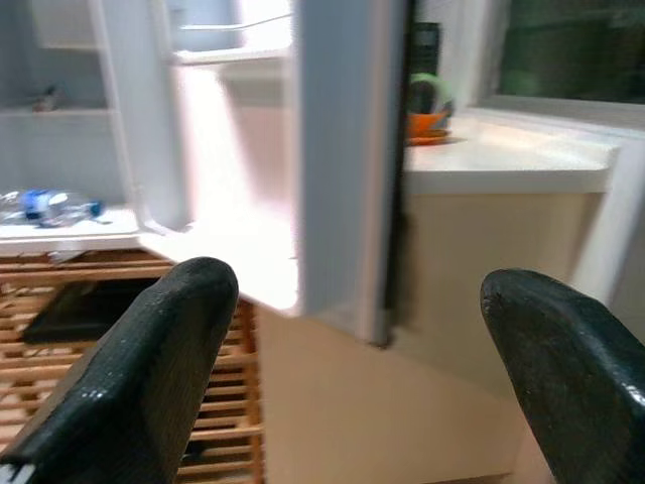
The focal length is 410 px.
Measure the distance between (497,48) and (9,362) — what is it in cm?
120.7

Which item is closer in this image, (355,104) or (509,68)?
(355,104)

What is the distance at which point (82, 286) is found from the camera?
86.8 cm

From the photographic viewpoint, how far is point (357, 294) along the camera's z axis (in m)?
0.36

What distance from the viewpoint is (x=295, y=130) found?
0.929 feet

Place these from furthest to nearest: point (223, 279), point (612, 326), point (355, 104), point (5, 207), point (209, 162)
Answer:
point (5, 207)
point (209, 162)
point (355, 104)
point (223, 279)
point (612, 326)

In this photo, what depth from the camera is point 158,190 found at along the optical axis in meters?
0.52

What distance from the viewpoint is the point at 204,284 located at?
0.275 feet

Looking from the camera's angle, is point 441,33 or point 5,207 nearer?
point 5,207

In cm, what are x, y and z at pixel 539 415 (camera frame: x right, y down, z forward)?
(4.2, 3.4, 7.9)

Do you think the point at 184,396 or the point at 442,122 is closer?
the point at 184,396

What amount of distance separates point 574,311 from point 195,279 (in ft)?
0.23

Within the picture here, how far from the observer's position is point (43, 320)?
2.559 ft

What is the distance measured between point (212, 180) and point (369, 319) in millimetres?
234

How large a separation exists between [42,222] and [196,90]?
40.7 centimetres

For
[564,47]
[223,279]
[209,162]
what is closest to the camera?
[223,279]

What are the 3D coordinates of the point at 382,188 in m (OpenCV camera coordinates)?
(0.043, -0.041, 0.311)

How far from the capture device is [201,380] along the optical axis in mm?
82

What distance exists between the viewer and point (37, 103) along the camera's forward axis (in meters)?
0.74

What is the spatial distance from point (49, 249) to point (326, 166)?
1.808ft

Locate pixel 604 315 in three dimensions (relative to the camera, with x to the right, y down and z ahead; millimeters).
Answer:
(48, 13, 70)

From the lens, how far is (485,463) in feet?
2.94

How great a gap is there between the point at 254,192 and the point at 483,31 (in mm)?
788
